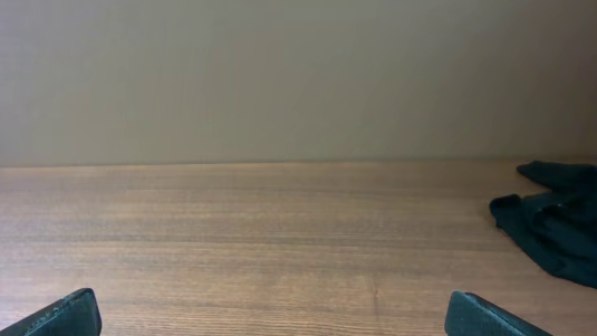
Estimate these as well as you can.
Query: How long would a straight line from the spot at pixel [403, 36] to the spot at pixel [307, 182] be? I need it in millimeters. A rough figure will do. Spell it out.
Result: Two hundred fifty-six millimetres
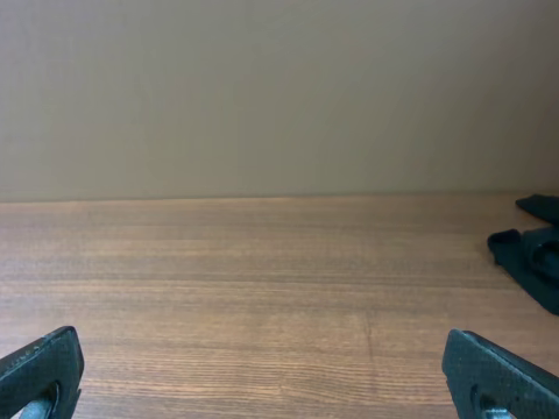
Query: How long would a straight line from the spot at pixel [133, 264] to the spot at pixel [177, 361] be? I need it in millimeters. A rough figure will do. Spell it out.
Result: One hundred seventy-nine millimetres
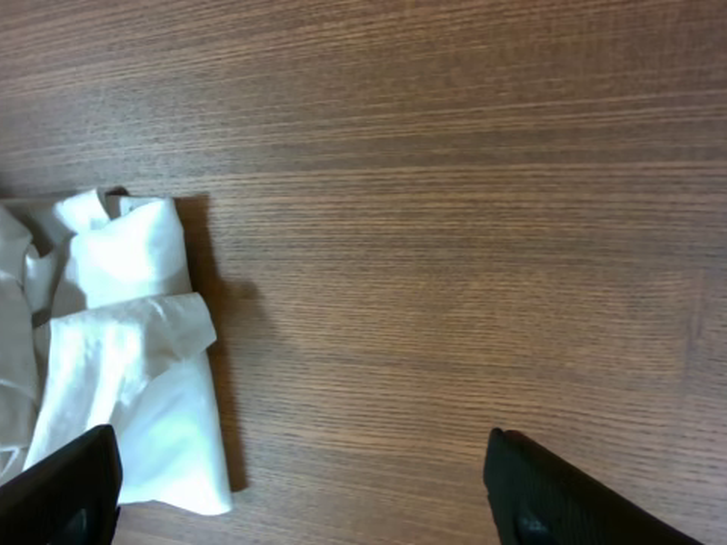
Query: How long would a straight line from the spot at pixel [79, 106] to the spot at pixel [173, 342] be? I need it in millimeters. A rough figure will do. Spell it out.
Result: One hundred forty-four millimetres
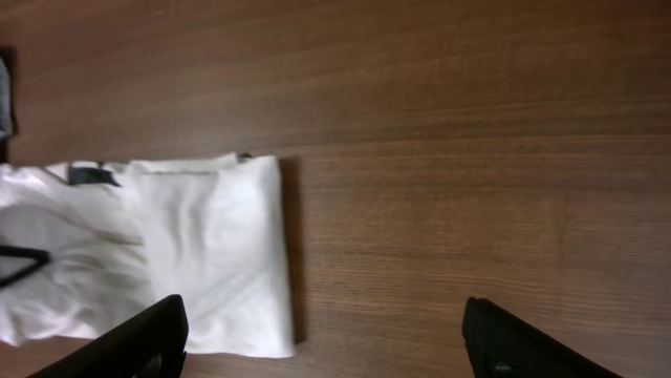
Query: How long would a straight line from the spot at pixel [397, 117] to the spot at pixel [136, 161] be? I need it in millimeters. A rough figure will do. Spell it out.
Result: Two hundred ninety-five millimetres
